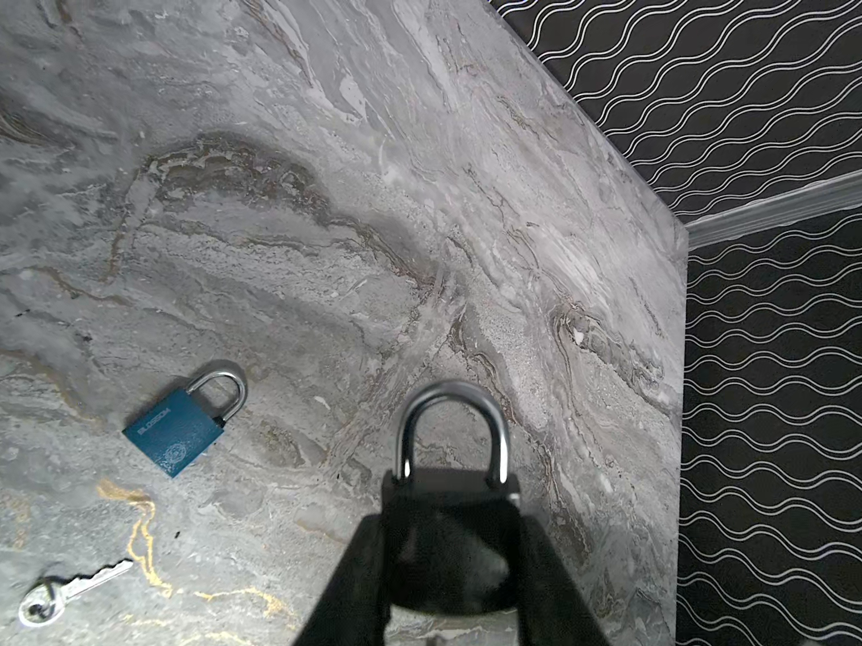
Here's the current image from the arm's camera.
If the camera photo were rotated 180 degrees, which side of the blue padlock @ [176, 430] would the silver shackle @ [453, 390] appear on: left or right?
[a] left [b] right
[a]
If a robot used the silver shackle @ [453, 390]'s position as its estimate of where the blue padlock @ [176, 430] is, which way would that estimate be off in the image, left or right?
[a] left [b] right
[b]
